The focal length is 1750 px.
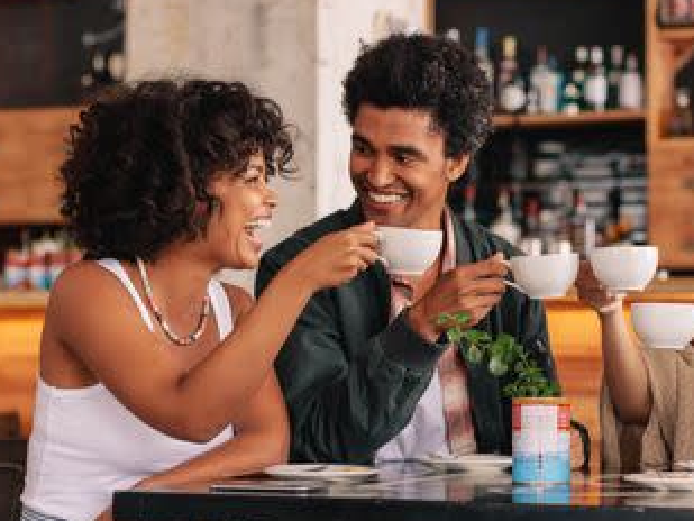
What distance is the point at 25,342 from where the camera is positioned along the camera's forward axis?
511 cm

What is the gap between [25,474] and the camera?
247 cm

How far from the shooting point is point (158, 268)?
2.40 meters

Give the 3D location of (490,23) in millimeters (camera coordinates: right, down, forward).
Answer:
(597, -984, 7243)

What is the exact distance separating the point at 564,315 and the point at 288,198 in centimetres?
78

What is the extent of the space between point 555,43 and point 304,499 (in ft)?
18.0

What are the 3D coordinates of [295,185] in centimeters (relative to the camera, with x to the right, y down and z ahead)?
(-13, -20, 457)

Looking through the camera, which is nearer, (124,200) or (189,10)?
(124,200)

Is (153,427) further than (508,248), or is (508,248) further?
(508,248)

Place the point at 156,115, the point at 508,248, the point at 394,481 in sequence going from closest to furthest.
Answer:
the point at 394,481
the point at 156,115
the point at 508,248

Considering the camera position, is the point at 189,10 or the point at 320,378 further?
the point at 189,10

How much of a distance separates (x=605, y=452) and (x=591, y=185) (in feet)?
13.9

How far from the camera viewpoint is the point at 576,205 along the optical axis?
692cm

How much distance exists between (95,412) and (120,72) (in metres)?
5.17

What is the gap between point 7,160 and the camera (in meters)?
7.33

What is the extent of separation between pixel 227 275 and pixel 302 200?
284mm

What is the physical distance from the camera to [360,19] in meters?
4.93

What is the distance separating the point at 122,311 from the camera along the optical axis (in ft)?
7.35

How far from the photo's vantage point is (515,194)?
7053 millimetres

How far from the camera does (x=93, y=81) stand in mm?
7484

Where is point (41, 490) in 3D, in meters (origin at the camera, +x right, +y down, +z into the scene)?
(-0.39, 0.30, 2.26)

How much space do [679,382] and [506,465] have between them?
2.17 feet

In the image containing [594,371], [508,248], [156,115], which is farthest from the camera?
[594,371]
